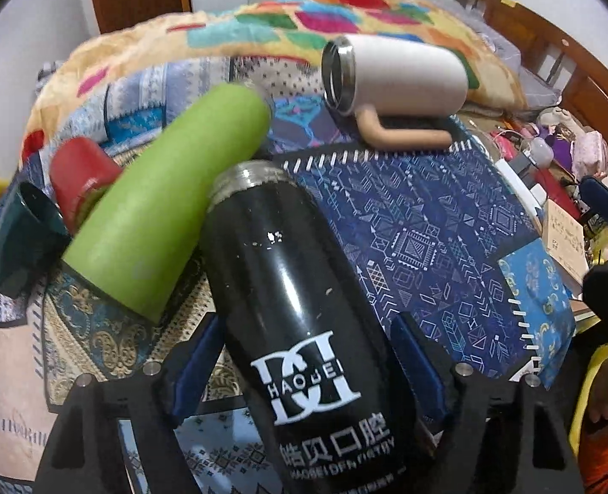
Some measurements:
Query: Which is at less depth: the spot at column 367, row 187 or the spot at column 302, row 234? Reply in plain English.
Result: The spot at column 302, row 234, by the look of it.
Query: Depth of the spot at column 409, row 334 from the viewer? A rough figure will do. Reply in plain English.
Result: 9 centimeters or so.
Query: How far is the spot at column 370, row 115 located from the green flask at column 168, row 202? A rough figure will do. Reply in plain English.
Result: Approximately 17 centimeters.
